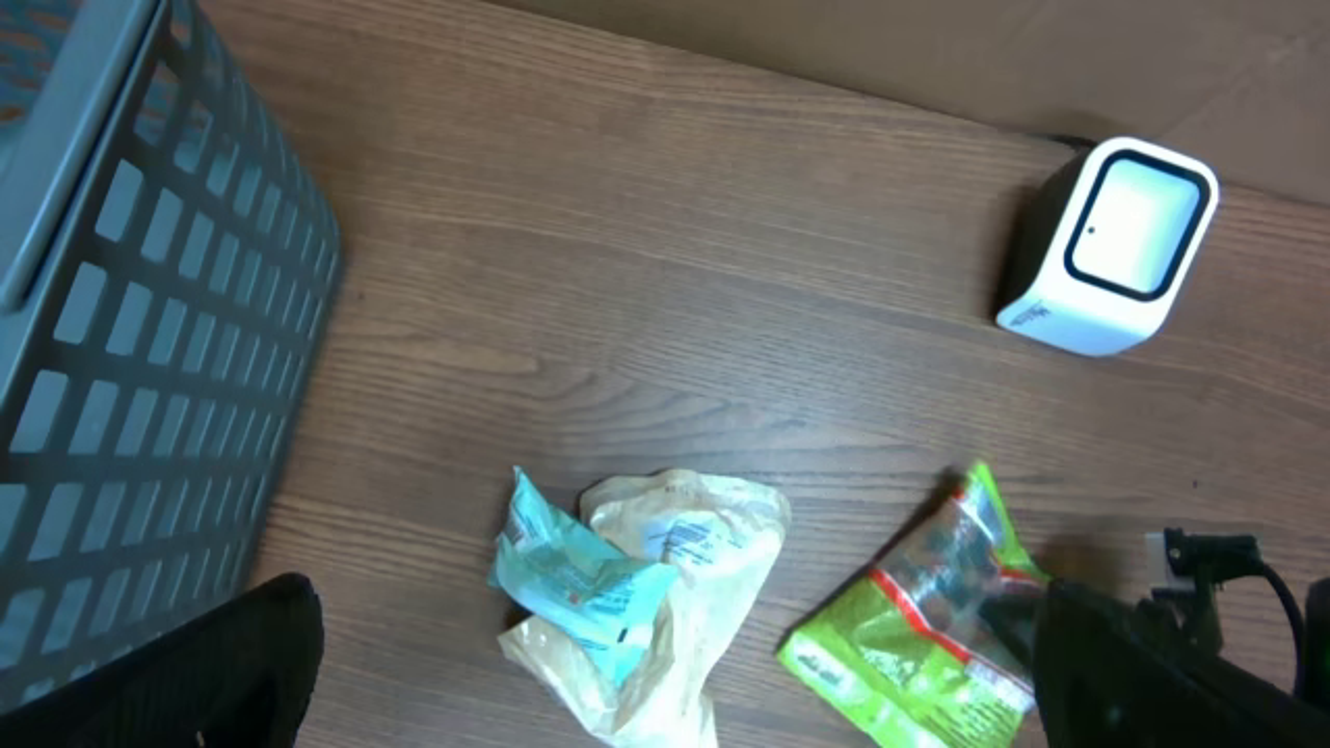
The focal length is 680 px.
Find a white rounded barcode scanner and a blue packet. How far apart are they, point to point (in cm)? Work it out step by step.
White rounded barcode scanner: pixel (1119, 215), depth ≈ 42.3 cm
Blue packet: pixel (570, 578), depth ≈ 37.6 cm
Difference across the image ≈ 40.2 cm
Depth difference = 42.3 - 37.6 = 4.7 cm
Distance = sqrt(difference across the image^2 + depth difference^2) = sqrt(40.2^2 + 4.7^2) = 40.5 cm
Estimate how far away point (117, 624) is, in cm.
28.7
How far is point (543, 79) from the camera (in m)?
0.492
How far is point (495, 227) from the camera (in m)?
0.473
